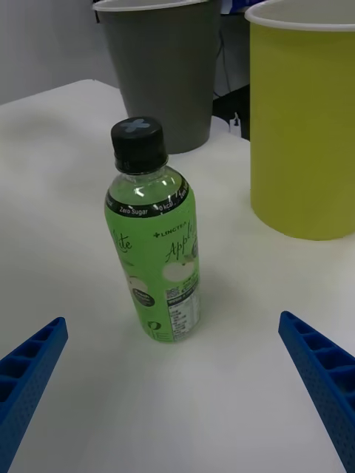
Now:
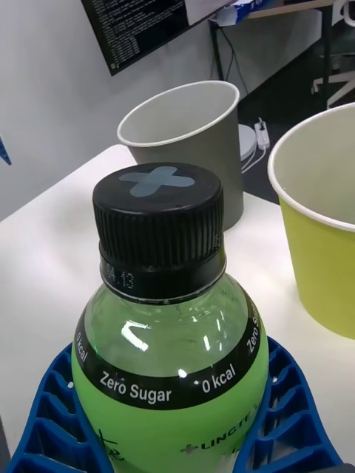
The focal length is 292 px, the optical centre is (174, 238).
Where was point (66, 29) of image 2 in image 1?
out of view
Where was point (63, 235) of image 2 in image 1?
[13, 140]
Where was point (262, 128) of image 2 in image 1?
[236, 124]
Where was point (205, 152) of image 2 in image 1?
[183, 37]
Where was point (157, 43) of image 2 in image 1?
hidden
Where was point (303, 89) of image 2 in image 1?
hidden
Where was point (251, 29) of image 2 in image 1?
[243, 29]
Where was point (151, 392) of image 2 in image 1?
moved
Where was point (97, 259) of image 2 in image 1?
[46, 162]
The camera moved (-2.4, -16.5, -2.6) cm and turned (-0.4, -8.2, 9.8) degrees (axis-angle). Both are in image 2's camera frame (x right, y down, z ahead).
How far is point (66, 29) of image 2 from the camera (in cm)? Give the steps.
In image 1: out of view, so can't triangulate
Estimated depth ~ 149.8 cm
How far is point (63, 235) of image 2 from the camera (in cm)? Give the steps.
In image 1: (13, 140)
Lens distortion: small
With the camera's turn undone = (13, 140) rotated by (0.4, 8.2, -9.8) degrees = (50, 168)
Parallax in y = 168 - 235 = -67 px
Pixels from centre = 168 - 238 = -70 px
Depth = (focal length * move down - pixels from centre * move ahead) / parallax = (292 * (-16.5) - (-70) * (-2.6)) / (-67) = (-4818 - 182) / (-67) = -5000 / (-67) = 74.6 cm
